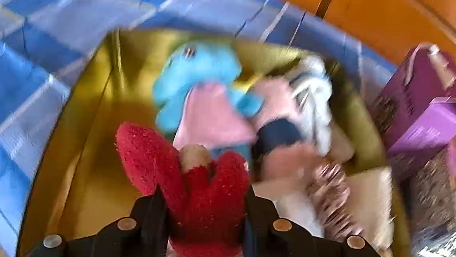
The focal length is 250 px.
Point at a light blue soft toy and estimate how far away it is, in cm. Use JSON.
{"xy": [203, 67], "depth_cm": 20.4}
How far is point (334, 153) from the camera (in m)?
0.23
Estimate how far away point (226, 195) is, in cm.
8.9
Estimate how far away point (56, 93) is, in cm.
23.4
